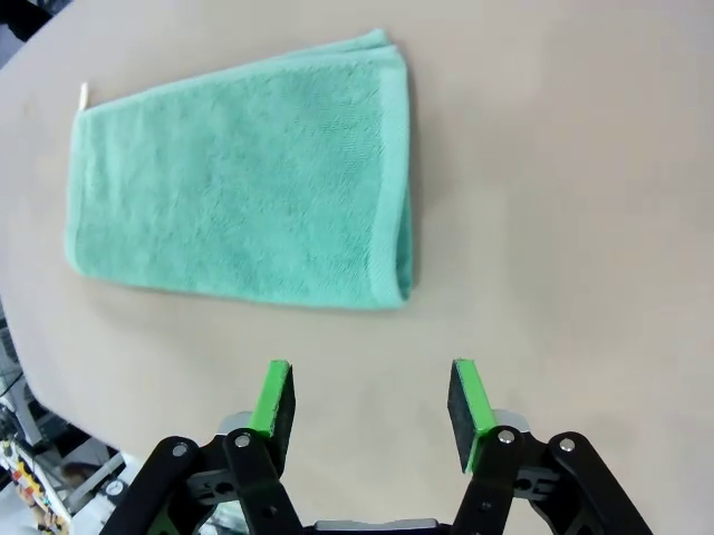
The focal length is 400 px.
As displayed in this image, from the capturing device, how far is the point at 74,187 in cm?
33.6

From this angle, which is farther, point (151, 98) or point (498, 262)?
point (151, 98)

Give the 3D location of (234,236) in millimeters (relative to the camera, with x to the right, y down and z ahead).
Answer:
(-89, -26, 286)

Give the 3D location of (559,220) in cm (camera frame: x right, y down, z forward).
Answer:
(11.7, -3.1, 21.5)

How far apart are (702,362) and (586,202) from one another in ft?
0.47

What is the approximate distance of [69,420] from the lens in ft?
1.74

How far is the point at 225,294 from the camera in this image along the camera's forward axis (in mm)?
301

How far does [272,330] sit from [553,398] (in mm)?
212

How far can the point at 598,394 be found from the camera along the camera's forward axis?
23.0 cm

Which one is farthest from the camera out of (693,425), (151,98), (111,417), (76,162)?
(111,417)

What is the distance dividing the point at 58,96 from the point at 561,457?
0.53m

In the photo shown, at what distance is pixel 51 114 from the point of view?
353 mm

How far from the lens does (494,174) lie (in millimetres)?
222

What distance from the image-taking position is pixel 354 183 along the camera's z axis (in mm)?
247

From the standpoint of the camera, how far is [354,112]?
23.6cm

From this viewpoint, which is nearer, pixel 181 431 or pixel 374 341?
pixel 374 341

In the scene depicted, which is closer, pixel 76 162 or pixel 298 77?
pixel 298 77

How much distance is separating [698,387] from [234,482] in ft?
0.96

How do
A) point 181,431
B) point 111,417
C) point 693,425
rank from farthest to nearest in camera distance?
point 111,417, point 181,431, point 693,425

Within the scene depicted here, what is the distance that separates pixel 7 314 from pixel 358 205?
0.71m

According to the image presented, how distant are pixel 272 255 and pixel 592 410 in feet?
0.81

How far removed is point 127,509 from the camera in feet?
0.23

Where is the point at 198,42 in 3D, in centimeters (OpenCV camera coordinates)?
(-12.5, -18.0, 26.5)
